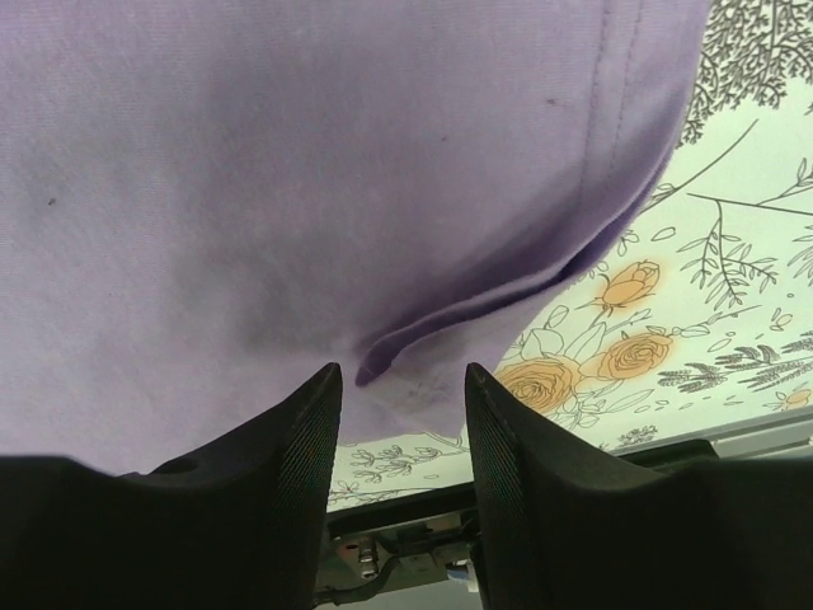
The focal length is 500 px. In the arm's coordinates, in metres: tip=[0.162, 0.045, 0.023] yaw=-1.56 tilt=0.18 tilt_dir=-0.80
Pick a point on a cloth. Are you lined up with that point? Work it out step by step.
Cloth: pixel (255, 191)
Going straight down, the gripper lands at: (398, 353)
Offset right in the image ≈ -0.032 m
Offset up in the image ≈ 0.056 m
Image right, in the arm's axes = (cos(yaw), sin(yaw)) = (cos(-1.56), sin(-1.56)) = (0.011, -1.000)
Image up, in the arm's axes = (-sin(yaw), cos(yaw)) = (1.000, 0.011)
Move = offset right × image right + offset up × image up = -0.032 × (0.011, -1.000) + 0.056 × (1.000, 0.011) = (0.056, 0.033) m
Goal = tip + move = (0.162, 0.045) + (0.056, 0.033) = (0.218, 0.078) m
Distance to move = √(0.056² + 0.033²) = 0.065 m
Lined up (within 0.02 m)? 0.065 ≥ 0.02, so no
